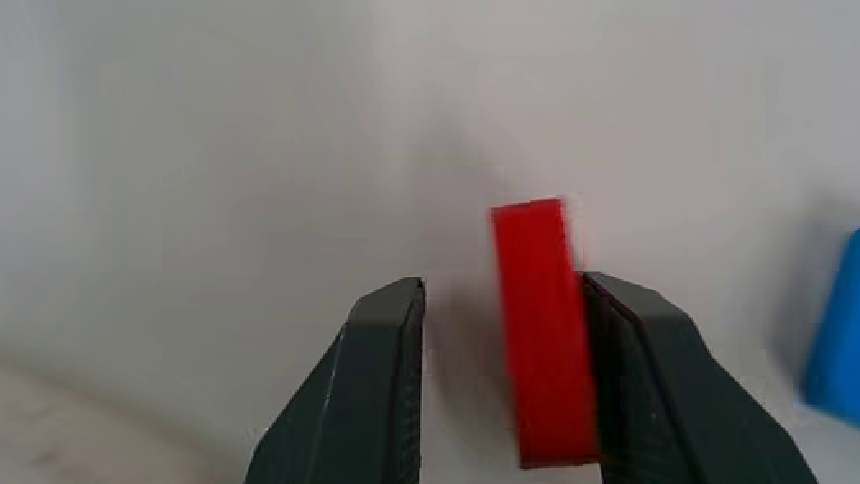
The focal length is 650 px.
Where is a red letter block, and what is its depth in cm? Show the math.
Pixel: (544, 328)
Opposite edges: (527, 202), (561, 465)
Size in pixels = √((561 - 527)² + (465 - 202)²) = 265 px
Real size ≈ 3.5 cm
Depth = focal length × real size / size in pixels = 650 × 3.5 / 265 = 8.6 cm
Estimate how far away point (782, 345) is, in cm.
10.9
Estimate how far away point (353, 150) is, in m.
0.12
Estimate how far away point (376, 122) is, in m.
0.12
